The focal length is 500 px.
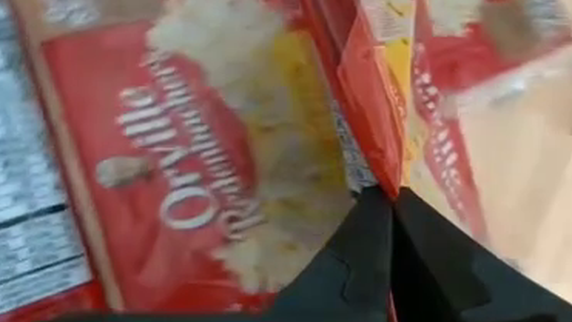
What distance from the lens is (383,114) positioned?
0.104m

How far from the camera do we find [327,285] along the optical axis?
0.065 m

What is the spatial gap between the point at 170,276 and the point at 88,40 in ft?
0.264

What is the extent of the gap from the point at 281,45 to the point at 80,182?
0.261ft

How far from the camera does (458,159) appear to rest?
19.6 cm

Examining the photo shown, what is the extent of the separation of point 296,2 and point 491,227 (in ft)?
0.404

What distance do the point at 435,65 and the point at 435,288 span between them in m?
0.153

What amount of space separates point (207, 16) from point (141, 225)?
0.244ft

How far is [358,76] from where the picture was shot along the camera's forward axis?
10.6 centimetres

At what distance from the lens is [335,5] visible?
11.0cm

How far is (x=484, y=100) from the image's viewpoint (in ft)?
0.693

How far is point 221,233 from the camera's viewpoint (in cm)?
16.4

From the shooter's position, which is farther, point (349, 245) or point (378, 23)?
point (378, 23)

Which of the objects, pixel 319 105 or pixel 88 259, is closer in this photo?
pixel 88 259

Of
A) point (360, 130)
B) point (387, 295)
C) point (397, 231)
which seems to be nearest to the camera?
point (387, 295)

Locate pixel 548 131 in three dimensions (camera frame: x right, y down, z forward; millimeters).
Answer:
(122, -13, 220)

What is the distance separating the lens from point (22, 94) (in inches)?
6.38

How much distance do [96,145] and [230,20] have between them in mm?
61

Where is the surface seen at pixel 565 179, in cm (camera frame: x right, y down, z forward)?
(12.8, 0.9, 21.7)

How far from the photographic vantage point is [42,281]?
6.03 inches

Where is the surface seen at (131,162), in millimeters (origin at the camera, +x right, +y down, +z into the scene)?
(-48, 0, 164)

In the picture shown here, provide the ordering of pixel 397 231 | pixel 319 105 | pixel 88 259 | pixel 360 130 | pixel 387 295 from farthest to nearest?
pixel 319 105, pixel 88 259, pixel 360 130, pixel 397 231, pixel 387 295

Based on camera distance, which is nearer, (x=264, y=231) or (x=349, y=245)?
(x=349, y=245)
